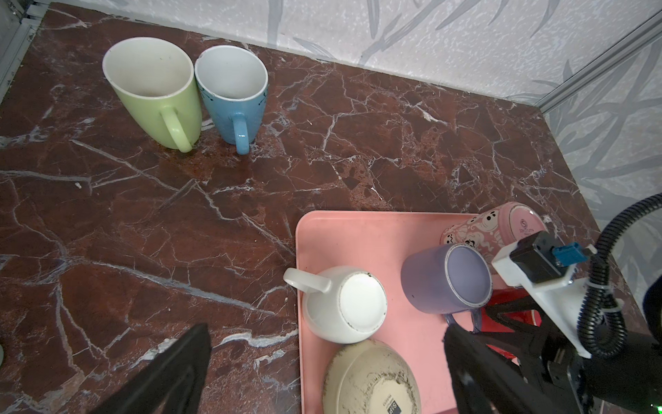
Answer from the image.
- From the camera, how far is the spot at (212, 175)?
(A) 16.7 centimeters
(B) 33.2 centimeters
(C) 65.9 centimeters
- B
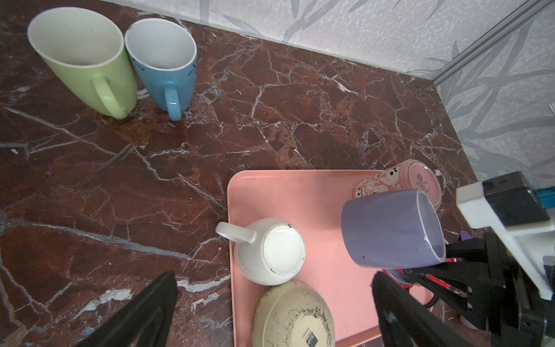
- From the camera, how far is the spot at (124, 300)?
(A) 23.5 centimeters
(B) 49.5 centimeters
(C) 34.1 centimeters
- A
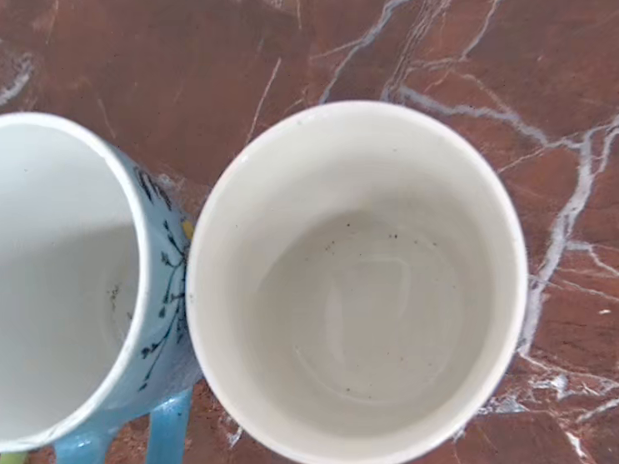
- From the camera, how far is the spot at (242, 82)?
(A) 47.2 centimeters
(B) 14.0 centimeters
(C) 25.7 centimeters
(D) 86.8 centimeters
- C
